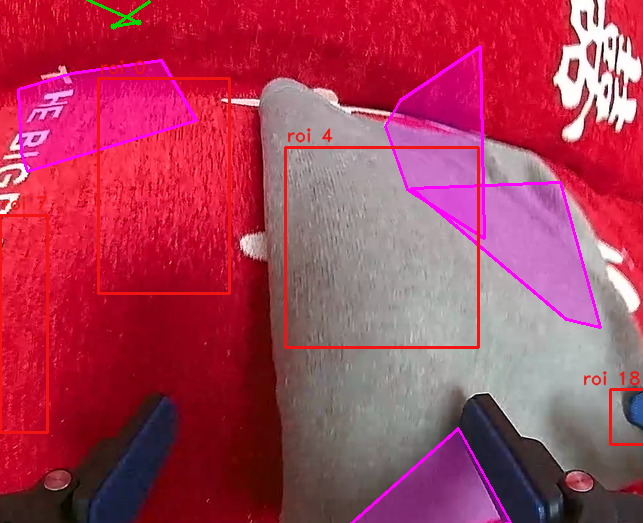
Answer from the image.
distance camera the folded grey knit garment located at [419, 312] 139 mm
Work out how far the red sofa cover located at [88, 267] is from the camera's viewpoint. 175 mm
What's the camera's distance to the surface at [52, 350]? 141 mm
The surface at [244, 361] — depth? 163 mm
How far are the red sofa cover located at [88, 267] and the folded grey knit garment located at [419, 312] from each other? 155 mm
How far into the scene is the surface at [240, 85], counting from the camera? 314 mm
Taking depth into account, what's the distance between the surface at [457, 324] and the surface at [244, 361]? 88 mm
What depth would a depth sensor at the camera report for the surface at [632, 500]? 56 mm
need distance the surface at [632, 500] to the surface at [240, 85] 354 mm
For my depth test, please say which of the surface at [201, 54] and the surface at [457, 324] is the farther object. the surface at [201, 54]
